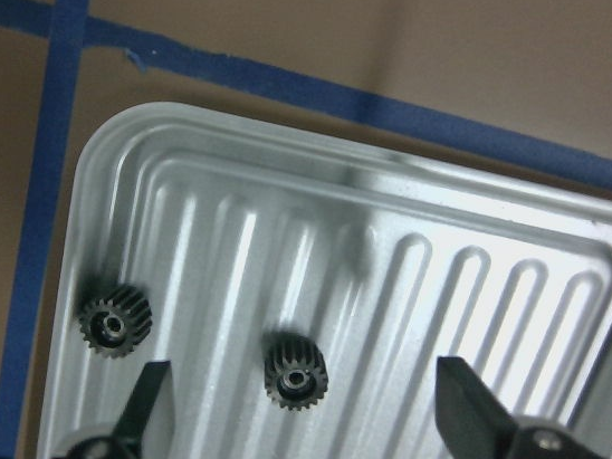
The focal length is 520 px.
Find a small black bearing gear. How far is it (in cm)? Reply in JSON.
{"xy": [116, 319], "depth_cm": 17.1}
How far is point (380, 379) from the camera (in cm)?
18.4
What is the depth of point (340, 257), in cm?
17.3
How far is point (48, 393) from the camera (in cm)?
17.4
